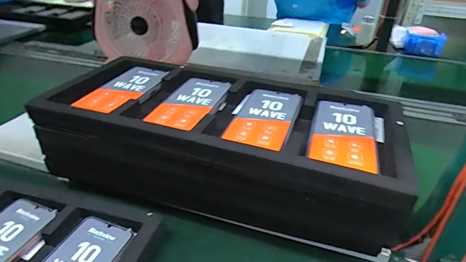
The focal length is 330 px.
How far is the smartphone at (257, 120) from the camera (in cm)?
46.6
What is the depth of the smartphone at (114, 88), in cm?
53.6
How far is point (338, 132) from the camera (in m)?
0.432
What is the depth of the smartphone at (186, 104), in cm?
49.8
